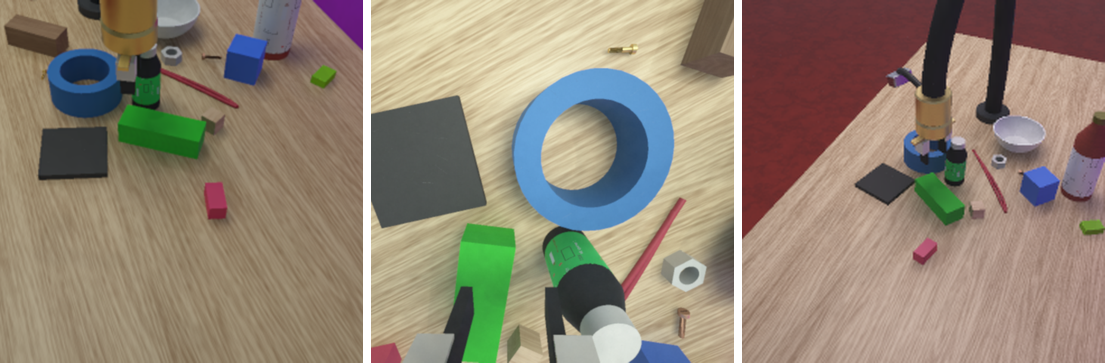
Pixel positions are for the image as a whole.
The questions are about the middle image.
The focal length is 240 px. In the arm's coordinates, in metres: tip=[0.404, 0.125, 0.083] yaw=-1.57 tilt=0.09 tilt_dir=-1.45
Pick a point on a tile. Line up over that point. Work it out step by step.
Tile: pixel (416, 161)
Going straight down, the gripper lands at: (507, 255)
Offset right in the image ≈ -0.074 m
Offset up in the image ≈ 0.075 m
Image right, in the arm's axes = (cos(yaw), sin(yaw)) = (cos(-1.57), sin(-1.57)) = (0.001, -1.000)
Image up, in the arm's axes = (-sin(yaw), cos(yaw)) = (1.000, 0.001)
Move = offset right * image right + offset up * image up = -0.074 * (0.001, -1.000) + 0.075 * (1.000, 0.001) = (0.075, 0.074) m
Target = tip + move = (0.404, 0.125) + (0.075, 0.074) = (0.479, 0.199) m
Length of the move = sqrt(0.075^2 + 0.074^2) = 0.105 m
Lined up before moving (within 0.02 m)? 0.105 >= 0.02, so no
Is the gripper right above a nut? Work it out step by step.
Nut: pixel (687, 275)
Going straight down, the gripper lands at: (507, 255)
Offset right in the image ≈ 0.183 m
Offset up in the image ≈ -0.048 m
Image right, in the arm's axes = (cos(yaw), sin(yaw)) = (cos(-1.57), sin(-1.57)) = (0.001, -1.000)
Image up, in the arm's axes = (-sin(yaw), cos(yaw)) = (1.000, 0.001)
Move = offset right * image right + offset up * image up = 0.183 * (0.001, -1.000) + (-0.048) * (1.000, 0.001) = (-0.048, -0.183) m
Target = tip + move = (0.404, 0.125) + (-0.048, -0.183) = (0.356, -0.058) m
Length of the move = sqrt((-0.048)^2 + (-0.183)^2) = 0.189 m
Lined up (within 0.02 m)? 0.189 >= 0.02, so no
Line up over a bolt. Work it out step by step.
Bolt: pixel (624, 49)
Going straight down, the gripper lands at: (507, 255)
Offset right in the image ≈ 0.096 m
Offset up in the image ≈ 0.161 m
Image right, in the arm's axes = (cos(yaw), sin(yaw)) = (cos(-1.57), sin(-1.57)) = (0.001, -1.000)
Image up, in the arm's axes = (-sin(yaw), cos(yaw)) = (1.000, 0.001)
Move = offset right * image right + offset up * image up = 0.096 * (0.001, -1.000) + 0.161 * (1.000, 0.001) = (0.161, -0.096) m
Target = tip + move = (0.404, 0.125) + (0.161, -0.096) = (0.565, 0.029) m
Length of the move = sqrt(0.161^2 + (-0.096)^2) = 0.187 m
Lined up before moving (within 0.02 m)? 0.187 >= 0.02, so no
